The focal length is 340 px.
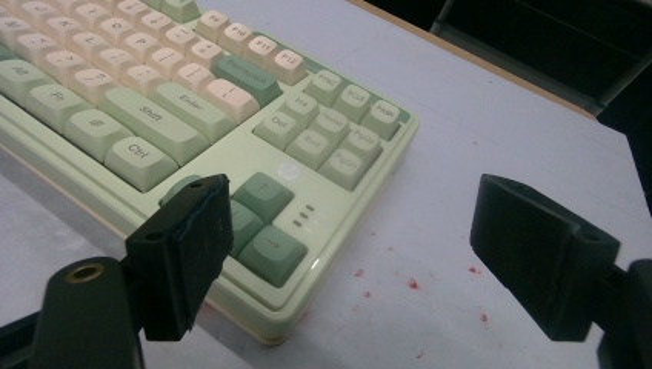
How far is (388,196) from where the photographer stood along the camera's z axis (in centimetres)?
20.0

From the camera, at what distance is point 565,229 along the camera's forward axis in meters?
0.069

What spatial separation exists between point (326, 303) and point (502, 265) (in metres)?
0.081

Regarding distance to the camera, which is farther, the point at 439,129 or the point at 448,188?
the point at 439,129

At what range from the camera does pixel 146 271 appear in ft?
0.208

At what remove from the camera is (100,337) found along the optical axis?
4.8 centimetres

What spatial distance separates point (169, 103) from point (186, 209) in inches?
4.02

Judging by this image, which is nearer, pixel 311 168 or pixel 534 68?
pixel 311 168

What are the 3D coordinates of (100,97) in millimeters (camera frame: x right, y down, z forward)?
(-102, -40, 151)

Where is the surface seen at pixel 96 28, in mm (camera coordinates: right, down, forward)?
(-127, -86, 184)

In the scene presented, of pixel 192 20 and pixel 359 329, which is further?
pixel 192 20

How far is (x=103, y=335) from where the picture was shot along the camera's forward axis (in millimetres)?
48

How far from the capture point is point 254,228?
0.128 m

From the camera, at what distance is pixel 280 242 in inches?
4.88

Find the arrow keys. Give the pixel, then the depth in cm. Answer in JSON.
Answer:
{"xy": [272, 254], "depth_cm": 12.0}

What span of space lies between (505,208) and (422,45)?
34.4 centimetres

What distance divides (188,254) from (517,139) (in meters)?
0.305

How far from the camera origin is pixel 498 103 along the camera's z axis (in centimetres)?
33.1
